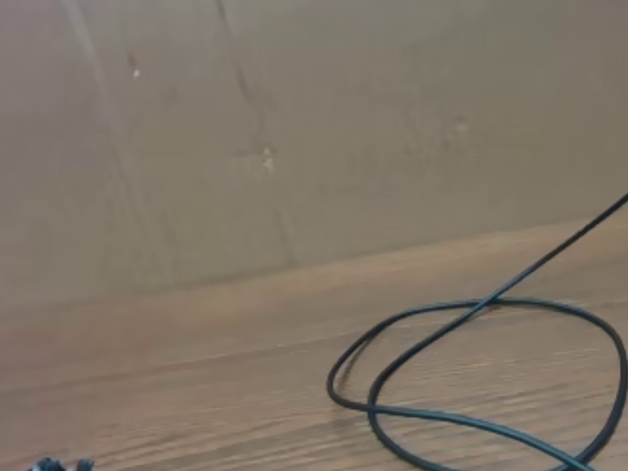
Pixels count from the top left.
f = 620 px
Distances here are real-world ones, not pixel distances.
As the crow flies, the spot at pixel (383,259) to the spot at pixel (278,269) is 119 mm.
From the viewpoint of this photo, the spot at pixel (106,295) is 724 mm away.
Measured in 3D, the distance from the spot at pixel (106,295) to the spot at pixel (121,462) is 320 mm.
From the viewpoint of this photo, the spot at pixel (121,462) is 432 mm away.
Depth-wise, the spot at pixel (278,269) exceeds the spot at pixel (420,66) by 101 mm.
By my estimate, the spot at pixel (623,347) is 387 mm from the camera.
The distance from the camera to the spot at pixel (322,406) is 426 mm.
